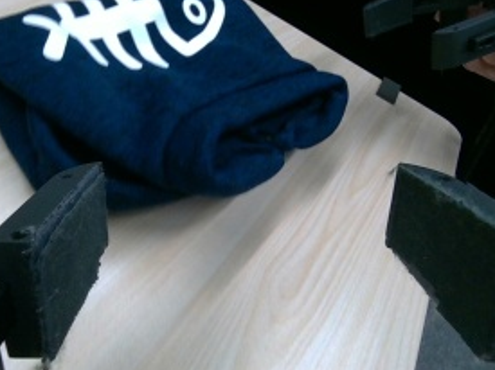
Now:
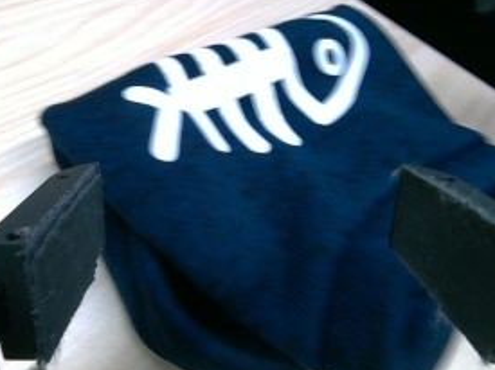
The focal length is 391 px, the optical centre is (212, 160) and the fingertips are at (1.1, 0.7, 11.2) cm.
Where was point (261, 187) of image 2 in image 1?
[132, 85]
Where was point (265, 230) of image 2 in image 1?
[131, 104]
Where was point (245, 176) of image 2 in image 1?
[120, 79]
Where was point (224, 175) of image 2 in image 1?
[101, 75]
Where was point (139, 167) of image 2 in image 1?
[32, 61]
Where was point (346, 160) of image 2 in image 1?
[202, 76]
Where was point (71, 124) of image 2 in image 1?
out of view
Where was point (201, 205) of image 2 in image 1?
[80, 86]
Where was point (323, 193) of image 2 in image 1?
[180, 88]
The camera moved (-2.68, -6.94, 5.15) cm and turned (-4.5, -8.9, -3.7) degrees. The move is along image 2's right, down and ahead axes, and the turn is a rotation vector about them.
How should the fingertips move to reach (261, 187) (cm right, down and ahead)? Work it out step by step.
In image 1: (132, 85)
Lens distortion: small
Corrected for the turn = (132, 85) rotated by (4.5, 8.9, 3.7) degrees = (199, 51)
Disparity in y = 51 - 187 = -136 px
Pixels from centre = 51 - 160 = -109 px
Depth = (focal length * move down - pixels from centre * move ahead) / disparity = (391 * (-6.94) - (-109) * 5.15) / (-136) = (-2713.54 - (-561.35)) / (-136) = -2152.19 / (-136) = 15.8 cm
Right of the camera = (x - centre x) * depth / focal length = (261 - 212) * 15.8 / 391 = 2.0 cm
Down from the camera = (y - centre y) * depth / focal length = (187 - 160) * 15.8 / 391 = 1.1 cm
From the fingertips = (right, down, depth) - fingertips = (2.0, 1.1, 15.8) - (1.1, 0.7, 11.2) = (0.9, 0.4, 4.6) cm
Between the fingers? no
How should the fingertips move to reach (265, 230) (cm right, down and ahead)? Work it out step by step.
In image 1: (131, 104)
Lens distortion: small
Corrected for the turn = (131, 104) rotated by (4.5, 8.9, 3.7) degrees = (197, 70)
Disparity in y = 70 - 230 = -160 px
Pixels from centre = 70 - 160 = -90 px
Depth = (focal length * move down - pixels from centre * move ahead) / disparity = (391 * (-6.94) - (-90) * 5.15) / (-160) = (-2713.54 - (-463.5)) / (-160) = -2250.04 / (-160) = 14.1 cm
Right of the camera = (x - centre x) * depth / focal length = (265 - 212) * 14.1 / 391 = 1.9 cm
Down from the camera = (y - centre y) * depth / focal length = (230 - 160) * 14.1 / 391 = 2.5 cm
From the fingertips = (right, down, depth) - fingertips = (1.9, 2.5, 14.1) - (1.1, 0.7, 11.2) = (0.8, 1.8, 2.9) cm
Between the fingers? no
